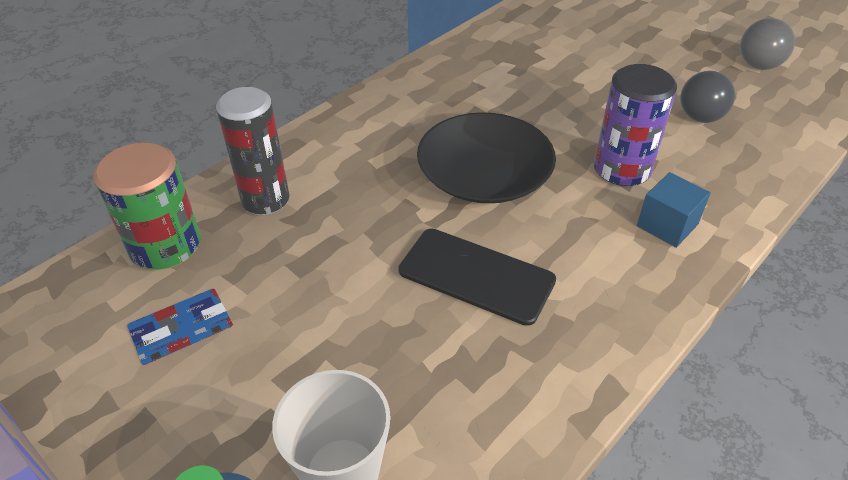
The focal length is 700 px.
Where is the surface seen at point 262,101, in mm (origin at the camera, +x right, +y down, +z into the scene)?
(-157, -134, 681)

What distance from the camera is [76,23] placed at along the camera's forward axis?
9.498 feet

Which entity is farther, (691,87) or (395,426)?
(691,87)

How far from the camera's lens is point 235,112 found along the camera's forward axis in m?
0.669

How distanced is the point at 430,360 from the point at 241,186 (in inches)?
10.89

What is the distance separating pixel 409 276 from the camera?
69.3 centimetres

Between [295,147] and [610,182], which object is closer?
[610,182]

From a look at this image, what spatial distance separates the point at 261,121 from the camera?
26.73 inches

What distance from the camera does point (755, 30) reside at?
0.920 m

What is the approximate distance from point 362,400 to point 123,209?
0.294 meters

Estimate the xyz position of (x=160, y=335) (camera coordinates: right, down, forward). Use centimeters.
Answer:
(-24.5, 8.9, 65.2)

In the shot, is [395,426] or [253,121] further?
[253,121]

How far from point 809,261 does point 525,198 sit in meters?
1.528

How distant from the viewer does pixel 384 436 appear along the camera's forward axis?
490mm

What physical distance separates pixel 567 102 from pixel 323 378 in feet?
1.768

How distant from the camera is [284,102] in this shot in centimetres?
250.1

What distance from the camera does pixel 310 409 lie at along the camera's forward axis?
1.770ft
